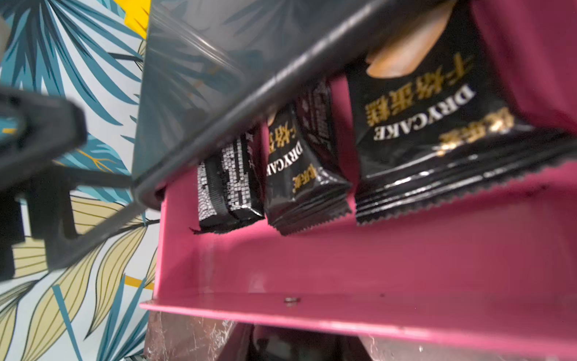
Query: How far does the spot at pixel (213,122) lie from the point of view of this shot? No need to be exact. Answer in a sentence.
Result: The depth of the spot at pixel (213,122) is 3in.
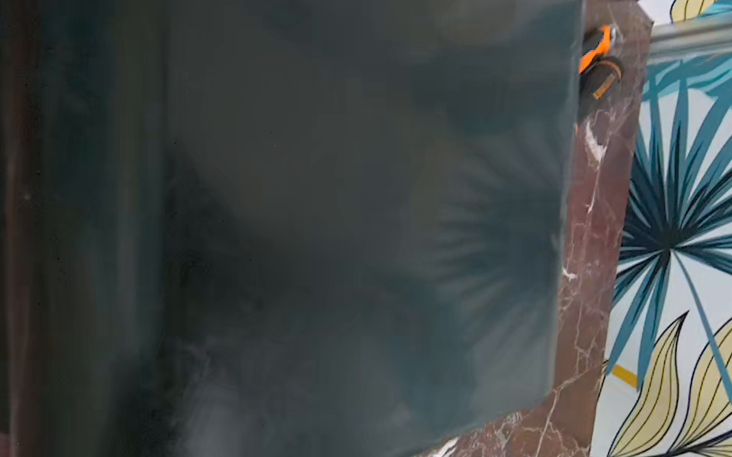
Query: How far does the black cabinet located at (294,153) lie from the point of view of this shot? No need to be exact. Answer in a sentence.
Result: The depth of the black cabinet located at (294,153) is 5in.
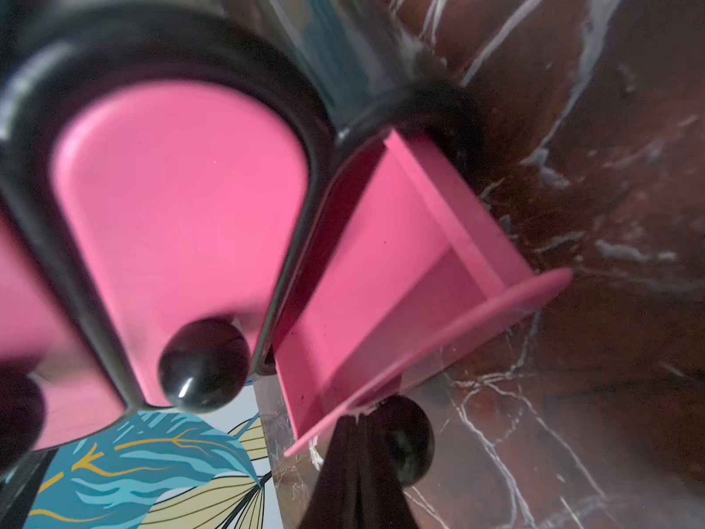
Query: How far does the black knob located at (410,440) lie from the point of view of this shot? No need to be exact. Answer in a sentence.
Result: The depth of the black knob located at (410,440) is 4in.
